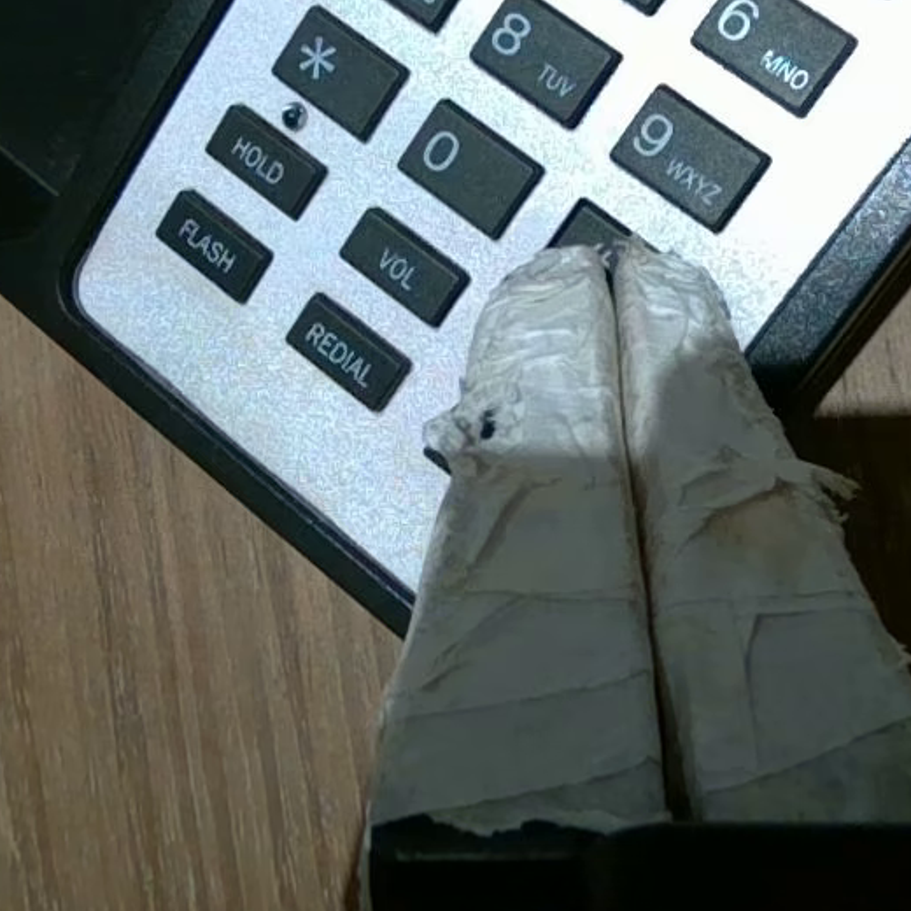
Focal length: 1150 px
Give me a length estimate for the keys. Report lengths in centimetres. Number only.
Answer:
1.4
What distance is the keys from the camera at? Report lengths in centimetres. Number only.
Answer:
12.2
